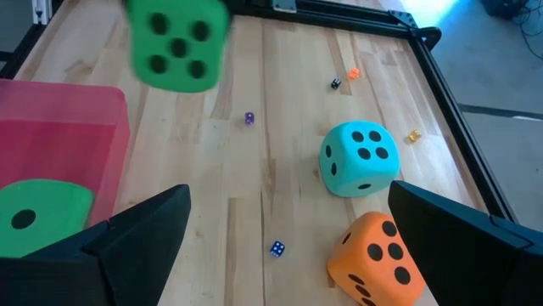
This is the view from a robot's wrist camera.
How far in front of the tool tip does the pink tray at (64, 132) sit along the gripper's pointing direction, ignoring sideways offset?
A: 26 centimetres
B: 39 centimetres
A
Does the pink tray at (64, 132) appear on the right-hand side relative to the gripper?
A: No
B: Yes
A
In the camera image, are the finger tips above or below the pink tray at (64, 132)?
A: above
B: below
B
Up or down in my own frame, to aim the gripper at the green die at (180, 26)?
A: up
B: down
A
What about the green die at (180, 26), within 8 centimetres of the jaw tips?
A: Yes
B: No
B
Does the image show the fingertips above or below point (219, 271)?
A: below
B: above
B
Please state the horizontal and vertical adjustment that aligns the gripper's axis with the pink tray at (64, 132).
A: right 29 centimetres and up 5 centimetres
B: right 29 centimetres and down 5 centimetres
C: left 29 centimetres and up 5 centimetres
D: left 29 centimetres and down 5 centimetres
D
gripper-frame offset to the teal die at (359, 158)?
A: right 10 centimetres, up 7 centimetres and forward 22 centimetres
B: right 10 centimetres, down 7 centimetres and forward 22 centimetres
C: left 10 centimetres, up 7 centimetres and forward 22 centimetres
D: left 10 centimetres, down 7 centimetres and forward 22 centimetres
B
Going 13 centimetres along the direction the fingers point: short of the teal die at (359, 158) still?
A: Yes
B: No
A
